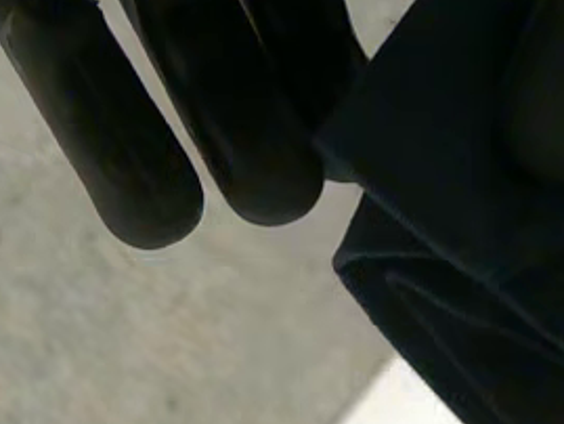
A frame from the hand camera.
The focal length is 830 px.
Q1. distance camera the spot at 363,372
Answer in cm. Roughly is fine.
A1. ~58cm

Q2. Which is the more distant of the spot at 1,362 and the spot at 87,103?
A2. the spot at 1,362

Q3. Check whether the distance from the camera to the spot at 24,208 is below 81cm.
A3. yes

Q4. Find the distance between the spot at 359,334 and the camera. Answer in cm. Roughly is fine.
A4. ~58cm

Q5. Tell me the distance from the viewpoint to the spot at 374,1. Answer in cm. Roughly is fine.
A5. ~60cm

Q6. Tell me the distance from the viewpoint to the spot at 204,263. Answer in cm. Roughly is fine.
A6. ~57cm

